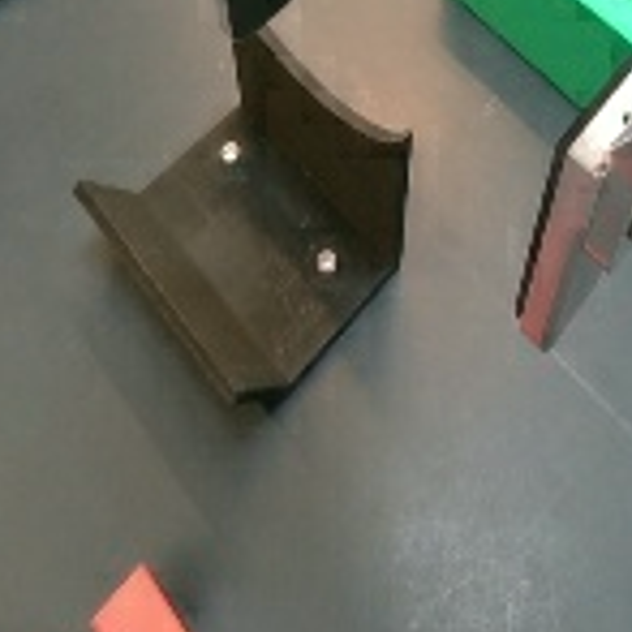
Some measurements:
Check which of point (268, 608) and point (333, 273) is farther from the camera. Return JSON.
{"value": "point (333, 273)"}
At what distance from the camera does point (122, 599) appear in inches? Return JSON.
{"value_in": 10.2}
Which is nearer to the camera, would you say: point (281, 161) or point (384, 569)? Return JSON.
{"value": "point (384, 569)"}
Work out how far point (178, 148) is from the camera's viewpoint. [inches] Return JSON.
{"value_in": 14.9}
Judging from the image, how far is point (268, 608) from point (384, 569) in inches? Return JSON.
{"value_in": 1.9}
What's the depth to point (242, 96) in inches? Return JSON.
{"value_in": 14.7}
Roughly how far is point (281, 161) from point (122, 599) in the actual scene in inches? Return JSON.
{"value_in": 7.3}
